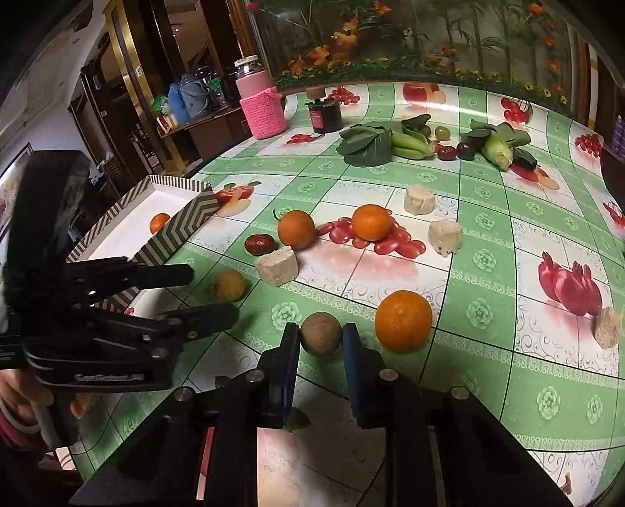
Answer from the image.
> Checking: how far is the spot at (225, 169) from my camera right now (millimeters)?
The spot at (225, 169) is at a depth of 373 mm.
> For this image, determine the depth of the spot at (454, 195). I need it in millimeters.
The distance from the camera to the spot at (454, 195) is 211 mm.
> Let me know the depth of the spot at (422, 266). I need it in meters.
The range from the camera to the spot at (422, 266) is 0.167 m.
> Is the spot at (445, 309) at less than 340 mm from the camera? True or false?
True.
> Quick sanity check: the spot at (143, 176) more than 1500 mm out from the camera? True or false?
True.
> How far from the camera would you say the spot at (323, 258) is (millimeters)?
The distance between the lens and the spot at (323, 258) is 192 mm.
